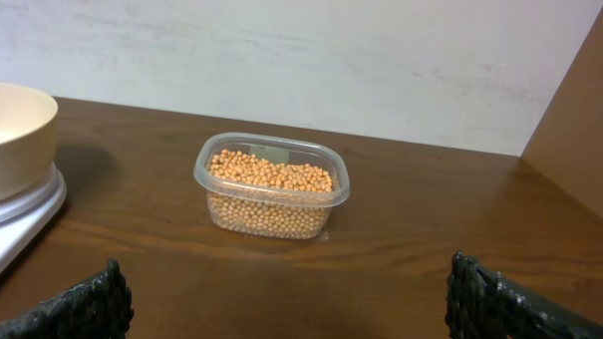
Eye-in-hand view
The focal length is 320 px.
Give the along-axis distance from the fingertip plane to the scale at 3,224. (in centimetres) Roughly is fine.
~16 centimetres.
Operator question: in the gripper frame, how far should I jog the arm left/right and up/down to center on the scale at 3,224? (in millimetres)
Left by 244 millimetres / down by 83 millimetres.
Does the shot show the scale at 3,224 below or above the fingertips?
Above.
